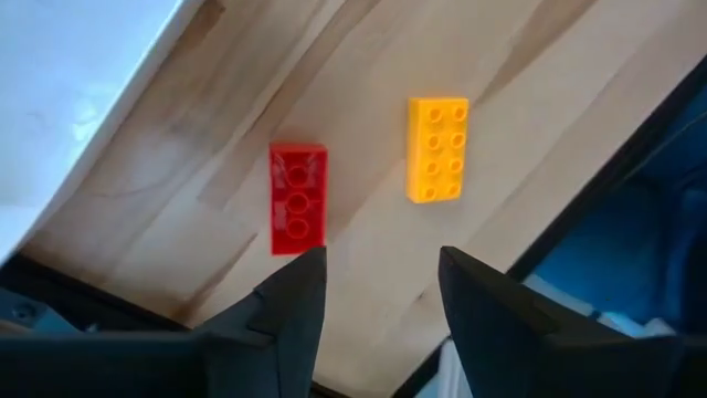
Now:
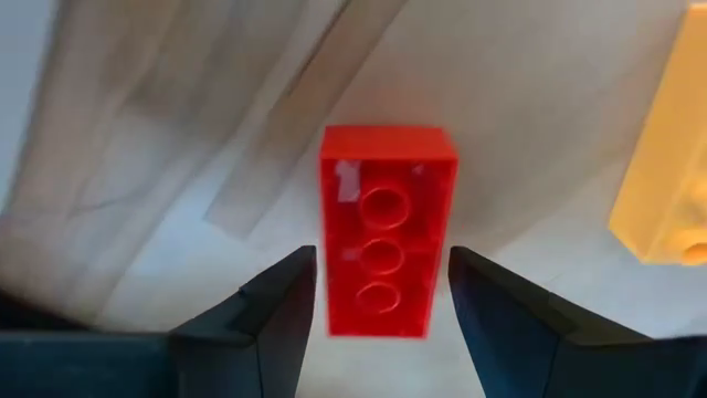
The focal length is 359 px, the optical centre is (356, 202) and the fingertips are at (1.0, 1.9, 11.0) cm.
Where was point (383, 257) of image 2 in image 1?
[301, 202]
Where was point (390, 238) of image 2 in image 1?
[301, 192]
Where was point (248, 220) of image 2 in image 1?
[223, 199]
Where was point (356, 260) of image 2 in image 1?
[288, 204]
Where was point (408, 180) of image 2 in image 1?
[310, 162]
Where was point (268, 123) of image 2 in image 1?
[240, 142]
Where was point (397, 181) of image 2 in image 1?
[303, 163]
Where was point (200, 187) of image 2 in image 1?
[197, 179]
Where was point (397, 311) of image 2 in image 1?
[308, 235]
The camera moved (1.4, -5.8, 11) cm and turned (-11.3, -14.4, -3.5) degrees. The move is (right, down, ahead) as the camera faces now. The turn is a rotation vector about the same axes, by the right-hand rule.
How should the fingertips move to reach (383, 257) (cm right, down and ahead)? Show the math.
Match in image 1: (301, 202)
Lens distortion: small
Without the rotation = (301, 202) rotated by (11.3, 14.4, 3.5) degrees = (394, 130)
Parallax in y = 130 - 257 = -127 px
Pixels from centre = 130 - 202 = -72 px
Depth = (focal length * move down - pixels from centre * move ahead) / parallax = (359 * (-5.8) - (-72) * 11) / (-127) = (-2082.2 - (-792)) / (-127) = -1290.2 / (-127) = 10.2 cm
Right of the camera = (x - centre x) * depth / focal length = (383 - 356) * 10.2 / 359 = 0.8 cm
Down from the camera = (y - centre y) * depth / focal length = (257 - 202) * 10.2 / 359 = 1.6 cm
Offset = (right, down, depth) - fingertips = (0.8, 1.6, 10.2) - (1.0, 1.9, 11.0) = (-0.2, -0.3, -0.8) cm
Between the fingers? yes
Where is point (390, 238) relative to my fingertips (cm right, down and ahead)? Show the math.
Match in image 1: (301, 192)
Lens distortion: small
Without the rotation = (301, 192) rotated by (11.3, 14.4, 3.5) degrees = (395, 119)
Parallax in y = 119 - 238 = -119 px
Pixels from centre = 119 - 202 = -83 px
Depth = (focal length * move down - pixels from centre * move ahead) / parallax = (359 * (-5.8) - (-83) * 11) / (-119) = (-2082.2 - (-913)) / (-119) = -1169.2 / (-119) = 9.8 cm
Right of the camera = (x - centre x) * depth / focal length = (390 - 356) * 9.8 / 359 = 0.9 cm
Down from the camera = (y - centre y) * depth / focal length = (238 - 202) * 9.8 / 359 = 1.0 cm
Offset = (right, down, depth) - fingertips = (0.9, 1.0, 9.8) - (1.0, 1.9, 11.0) = (-0.1, -0.9, -1.2) cm
Between the fingers? maybe
